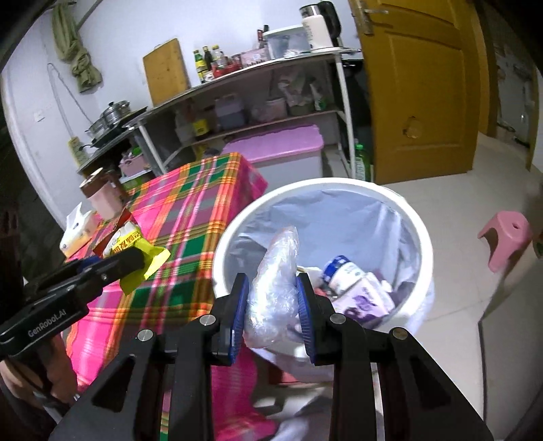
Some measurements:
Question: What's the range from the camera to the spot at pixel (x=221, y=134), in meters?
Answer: Estimated at 1.145 meters.

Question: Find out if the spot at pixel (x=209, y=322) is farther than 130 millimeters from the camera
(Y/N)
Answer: N

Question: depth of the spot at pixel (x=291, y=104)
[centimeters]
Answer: Its depth is about 100.6 centimeters.

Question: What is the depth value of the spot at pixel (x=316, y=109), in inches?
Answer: About 39.8 inches from the camera.

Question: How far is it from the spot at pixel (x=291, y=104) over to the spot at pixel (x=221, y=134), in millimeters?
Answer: That's roughly 449 millimeters.

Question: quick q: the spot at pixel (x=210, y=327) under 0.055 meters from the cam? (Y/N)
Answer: N

